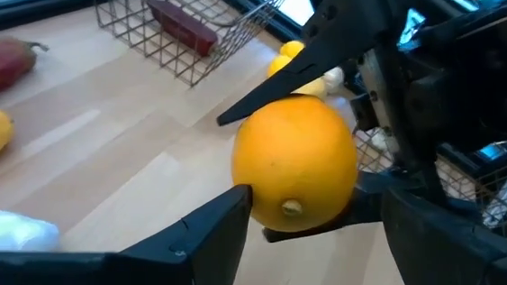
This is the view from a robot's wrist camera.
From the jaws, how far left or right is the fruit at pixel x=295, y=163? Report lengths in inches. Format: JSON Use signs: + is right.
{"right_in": -0.2}

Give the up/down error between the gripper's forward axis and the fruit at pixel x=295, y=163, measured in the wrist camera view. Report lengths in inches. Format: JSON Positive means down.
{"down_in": -0.6}

